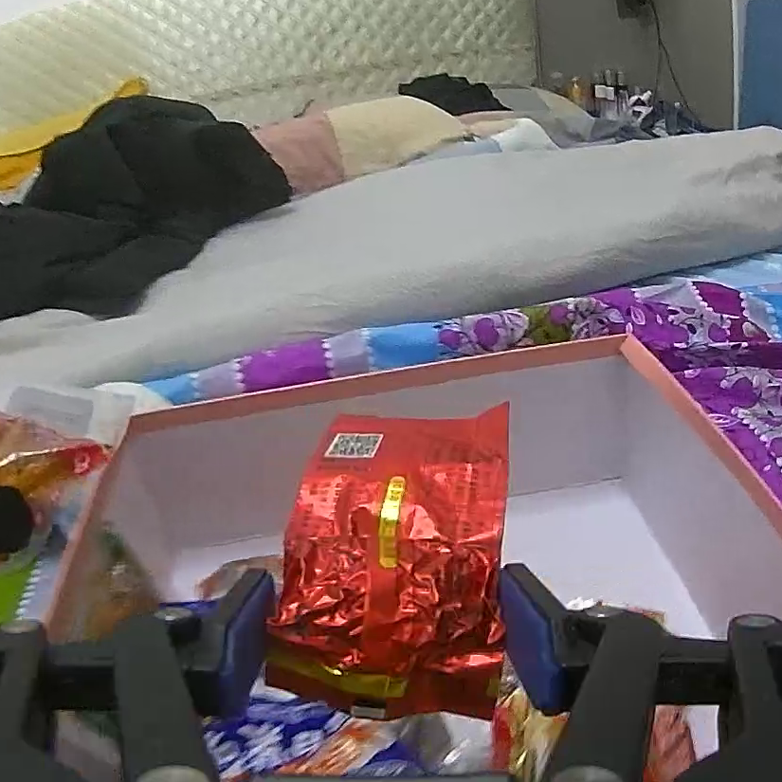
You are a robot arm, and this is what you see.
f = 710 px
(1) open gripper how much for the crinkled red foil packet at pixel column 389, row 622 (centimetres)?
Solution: roughly 4.4 centimetres
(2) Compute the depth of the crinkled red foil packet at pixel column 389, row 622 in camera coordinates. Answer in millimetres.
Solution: roughly 132 millimetres
